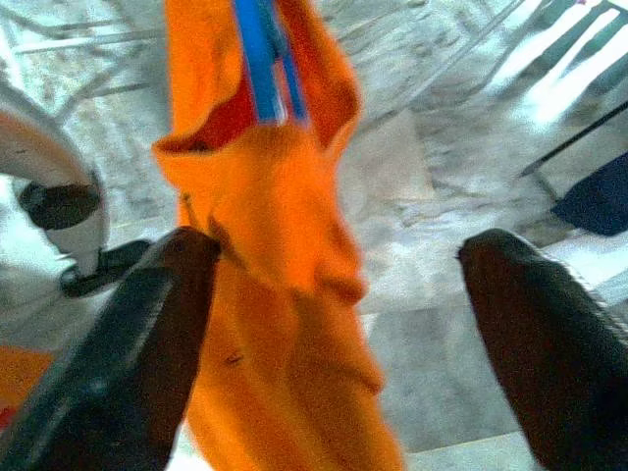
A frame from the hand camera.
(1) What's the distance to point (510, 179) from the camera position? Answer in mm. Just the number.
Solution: 1147
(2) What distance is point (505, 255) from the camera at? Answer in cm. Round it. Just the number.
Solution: 8
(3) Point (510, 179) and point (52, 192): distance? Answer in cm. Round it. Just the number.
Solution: 111
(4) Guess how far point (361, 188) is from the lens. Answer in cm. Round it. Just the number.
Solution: 101
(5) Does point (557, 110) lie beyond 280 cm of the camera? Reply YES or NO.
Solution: NO
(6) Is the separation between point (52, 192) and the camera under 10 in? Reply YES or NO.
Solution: NO
